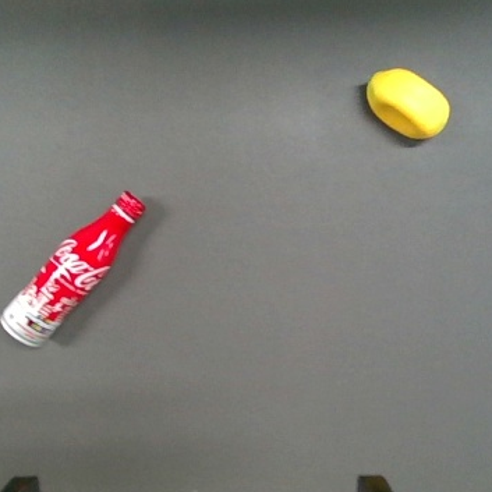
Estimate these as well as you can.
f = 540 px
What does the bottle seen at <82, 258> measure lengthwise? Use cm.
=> 19.6 cm.
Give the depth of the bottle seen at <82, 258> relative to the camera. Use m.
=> 0.531 m.
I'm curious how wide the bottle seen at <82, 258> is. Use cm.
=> 5.1 cm.
